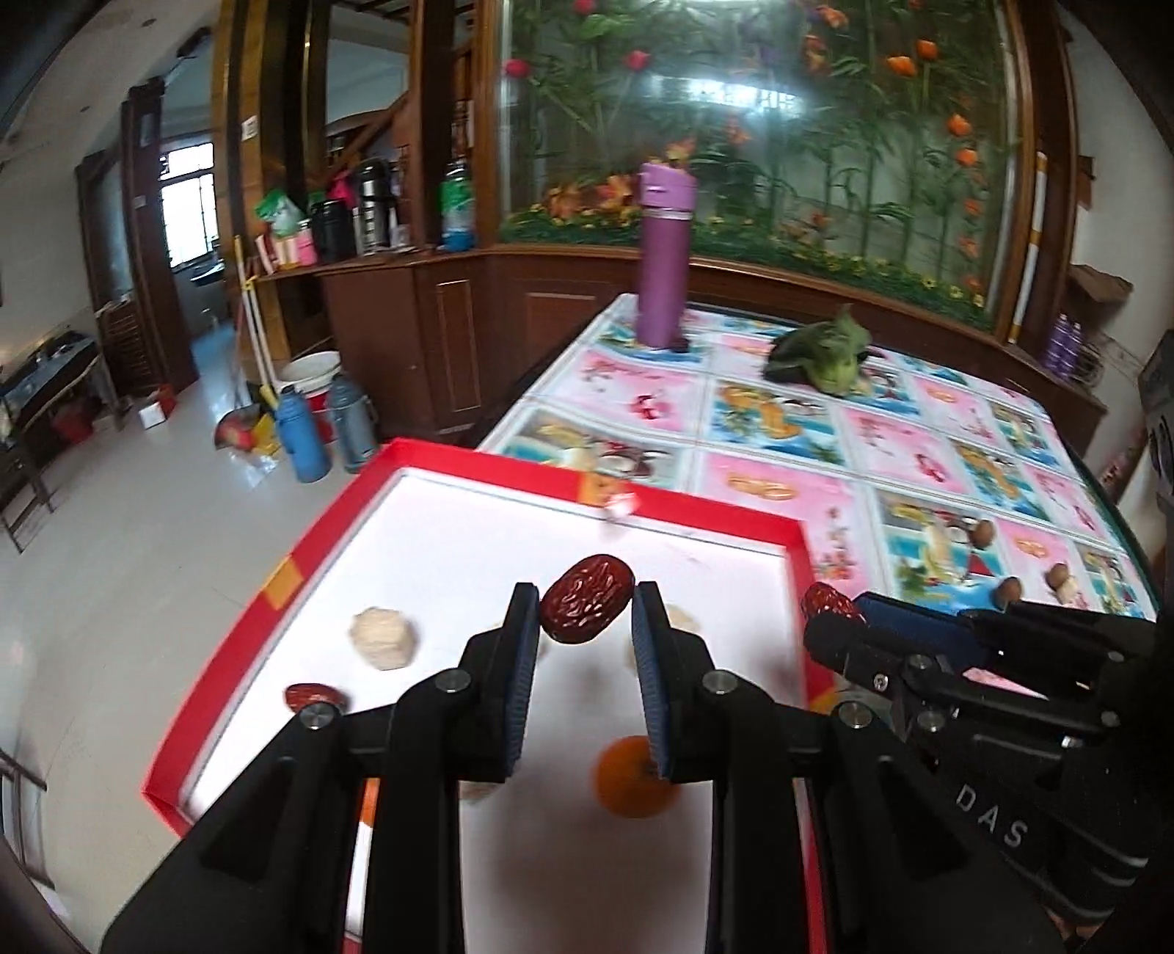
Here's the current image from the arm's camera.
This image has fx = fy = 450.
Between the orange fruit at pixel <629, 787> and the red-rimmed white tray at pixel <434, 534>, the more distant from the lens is the red-rimmed white tray.
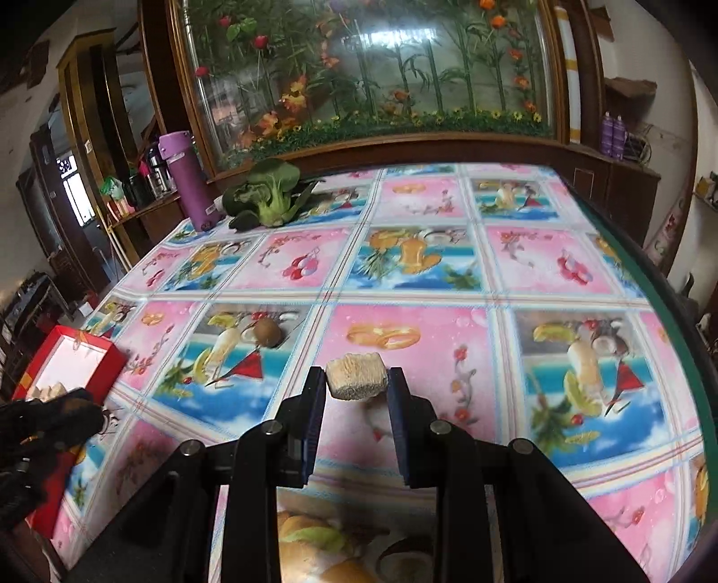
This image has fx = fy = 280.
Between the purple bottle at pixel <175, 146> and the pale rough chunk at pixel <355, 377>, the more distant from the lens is the purple bottle.
